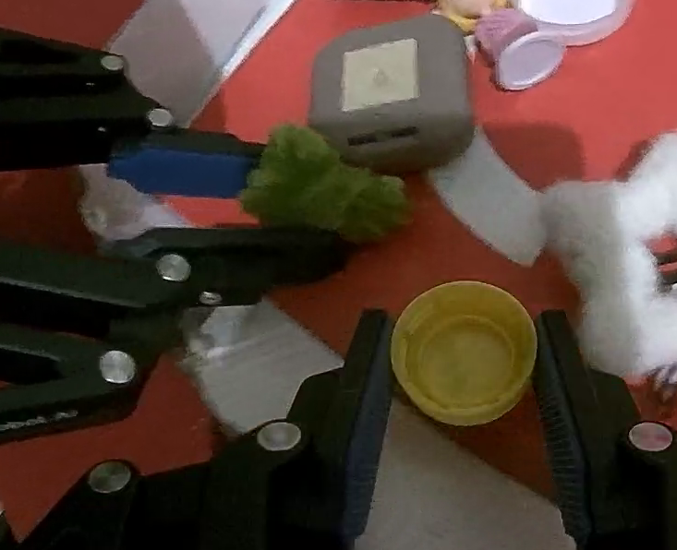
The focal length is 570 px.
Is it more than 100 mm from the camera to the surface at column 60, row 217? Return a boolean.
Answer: True
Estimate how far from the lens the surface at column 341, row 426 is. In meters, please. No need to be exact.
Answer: Roughly 0.09 m
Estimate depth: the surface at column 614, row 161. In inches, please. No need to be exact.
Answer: Roughly 5 in
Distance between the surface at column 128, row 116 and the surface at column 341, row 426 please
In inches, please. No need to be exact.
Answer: Roughly 4 in
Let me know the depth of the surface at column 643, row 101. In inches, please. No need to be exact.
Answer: Roughly 5 in
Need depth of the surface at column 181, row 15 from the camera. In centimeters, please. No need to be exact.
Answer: Roughly 19 cm
